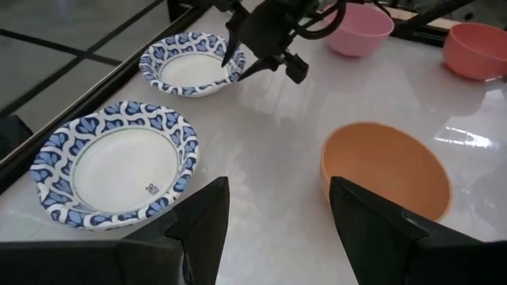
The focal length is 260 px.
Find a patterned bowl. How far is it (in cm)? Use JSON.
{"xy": [180, 62], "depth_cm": 53.5}
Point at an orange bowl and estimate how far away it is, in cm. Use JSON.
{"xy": [374, 155], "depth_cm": 37.6}
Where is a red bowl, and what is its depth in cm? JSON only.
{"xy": [476, 40], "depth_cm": 60.7}
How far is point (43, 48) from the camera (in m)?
2.020
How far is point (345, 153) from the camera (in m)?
0.374
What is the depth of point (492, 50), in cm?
59.3
